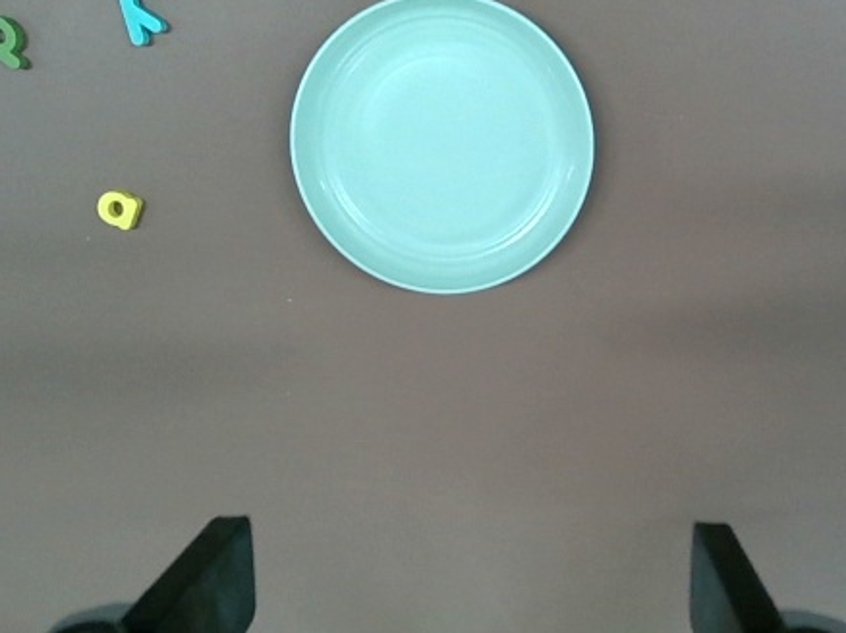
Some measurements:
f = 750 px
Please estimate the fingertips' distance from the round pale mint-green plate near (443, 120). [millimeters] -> 380
